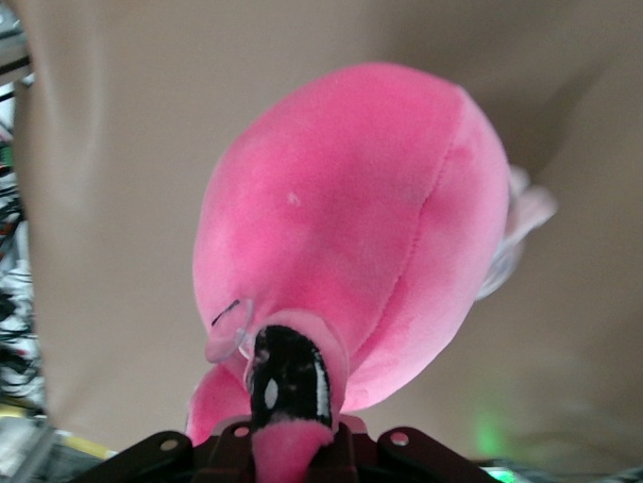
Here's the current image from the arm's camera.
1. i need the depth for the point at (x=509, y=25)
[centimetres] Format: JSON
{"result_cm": 36.8}
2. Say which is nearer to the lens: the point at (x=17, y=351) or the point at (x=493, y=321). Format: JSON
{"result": "point at (x=493, y=321)"}
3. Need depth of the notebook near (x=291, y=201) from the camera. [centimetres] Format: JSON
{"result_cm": null}
